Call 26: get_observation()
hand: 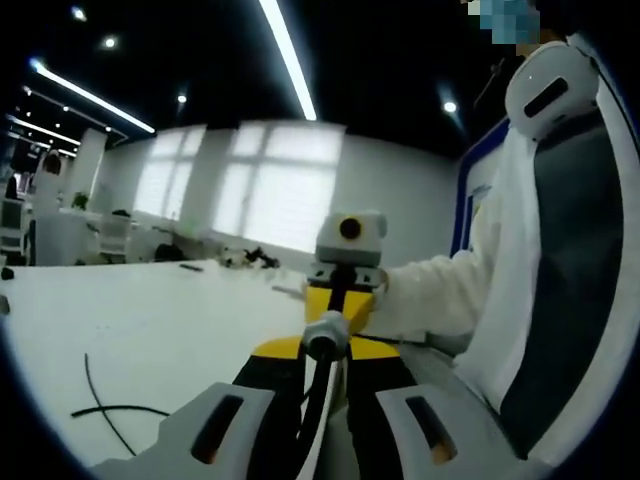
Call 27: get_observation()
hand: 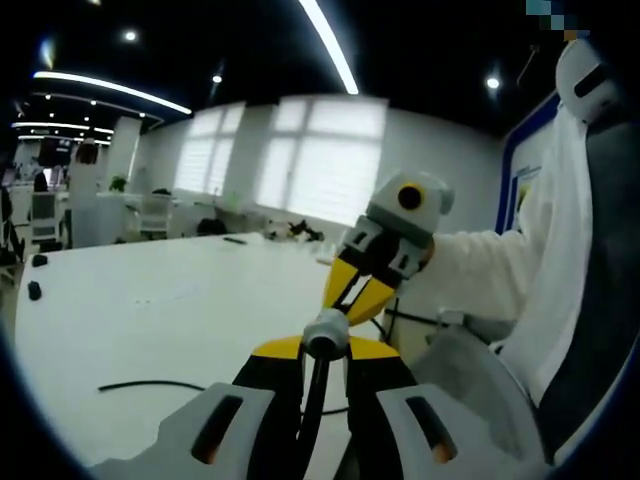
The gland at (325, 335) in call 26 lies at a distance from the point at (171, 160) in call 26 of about 408 centimetres.
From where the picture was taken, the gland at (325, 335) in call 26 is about 9 centimetres away.
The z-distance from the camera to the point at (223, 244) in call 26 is 248 centimetres.
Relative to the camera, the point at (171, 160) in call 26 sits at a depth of 282 centimetres.
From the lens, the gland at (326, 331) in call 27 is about 9 centimetres away.
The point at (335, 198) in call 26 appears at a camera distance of 252 centimetres.
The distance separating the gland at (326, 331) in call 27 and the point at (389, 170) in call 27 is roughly 250 centimetres.
